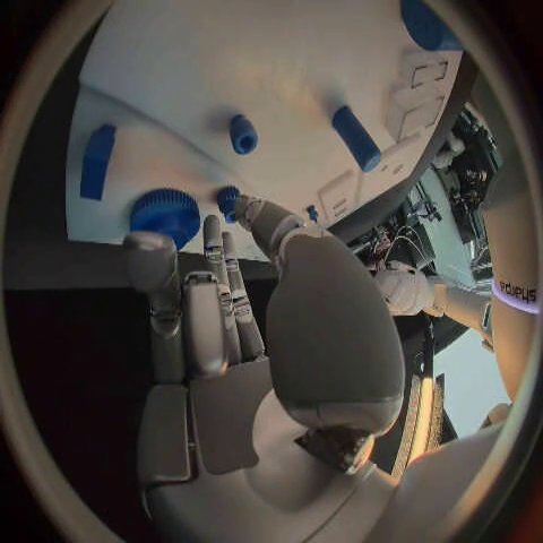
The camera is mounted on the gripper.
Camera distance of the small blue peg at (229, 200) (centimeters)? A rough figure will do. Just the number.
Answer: 12
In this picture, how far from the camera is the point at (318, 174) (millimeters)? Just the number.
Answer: 149
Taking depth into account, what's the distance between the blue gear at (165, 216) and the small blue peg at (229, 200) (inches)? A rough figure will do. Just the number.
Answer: 2
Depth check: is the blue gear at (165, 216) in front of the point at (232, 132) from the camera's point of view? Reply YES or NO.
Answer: NO
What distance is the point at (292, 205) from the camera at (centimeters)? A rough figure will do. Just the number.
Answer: 19
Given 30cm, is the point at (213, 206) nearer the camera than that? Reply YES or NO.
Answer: YES
